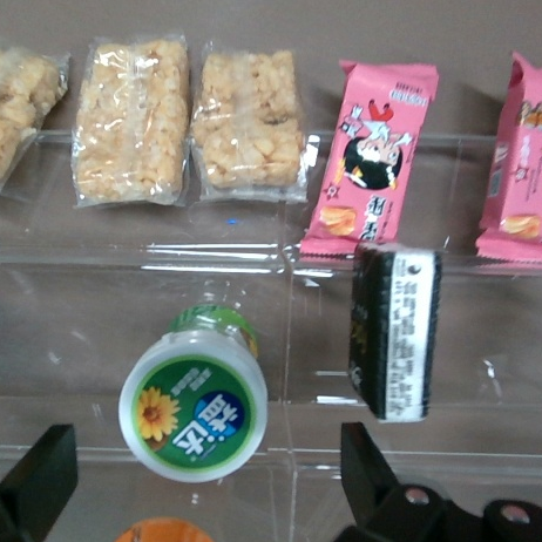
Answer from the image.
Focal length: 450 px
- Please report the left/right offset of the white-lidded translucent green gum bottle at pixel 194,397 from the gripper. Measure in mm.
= left 8
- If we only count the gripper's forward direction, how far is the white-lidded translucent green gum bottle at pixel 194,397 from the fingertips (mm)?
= 12
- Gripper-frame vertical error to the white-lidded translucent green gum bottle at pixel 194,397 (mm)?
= up 6
